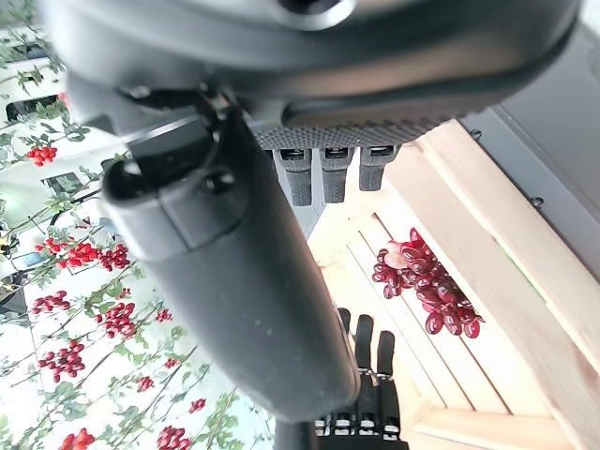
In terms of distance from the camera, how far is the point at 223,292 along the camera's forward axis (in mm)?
61

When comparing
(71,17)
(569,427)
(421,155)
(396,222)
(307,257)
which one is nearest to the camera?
(71,17)

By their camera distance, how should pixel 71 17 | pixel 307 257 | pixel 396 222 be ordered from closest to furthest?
pixel 71 17
pixel 307 257
pixel 396 222

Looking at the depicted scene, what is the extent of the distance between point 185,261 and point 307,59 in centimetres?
4.3

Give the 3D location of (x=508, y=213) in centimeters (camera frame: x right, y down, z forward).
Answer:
(20.6, -1.9, 27.6)

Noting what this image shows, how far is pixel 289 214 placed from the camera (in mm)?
71

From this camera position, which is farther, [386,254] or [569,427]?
[386,254]

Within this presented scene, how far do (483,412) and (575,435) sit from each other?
0.256m

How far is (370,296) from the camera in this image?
558 mm

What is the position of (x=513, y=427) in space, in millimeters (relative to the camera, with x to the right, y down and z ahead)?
(270, 244, 349)

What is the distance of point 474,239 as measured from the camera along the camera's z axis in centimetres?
26.1

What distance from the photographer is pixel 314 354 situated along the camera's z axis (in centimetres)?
7.7

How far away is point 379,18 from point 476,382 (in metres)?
0.496

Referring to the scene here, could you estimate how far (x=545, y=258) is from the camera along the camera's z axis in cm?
25.8

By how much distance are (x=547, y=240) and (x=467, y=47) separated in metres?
0.308

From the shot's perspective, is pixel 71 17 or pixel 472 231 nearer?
pixel 71 17

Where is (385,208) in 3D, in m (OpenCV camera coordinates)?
(0.133, -0.036, 0.428)

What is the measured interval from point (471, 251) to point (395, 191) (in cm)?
8.6

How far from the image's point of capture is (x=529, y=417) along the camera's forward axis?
0.345 m

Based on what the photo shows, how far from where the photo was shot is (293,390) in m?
0.078

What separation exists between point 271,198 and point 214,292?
0.024 meters

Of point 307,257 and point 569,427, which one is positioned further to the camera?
point 569,427

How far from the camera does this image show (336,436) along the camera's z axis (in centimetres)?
22.0
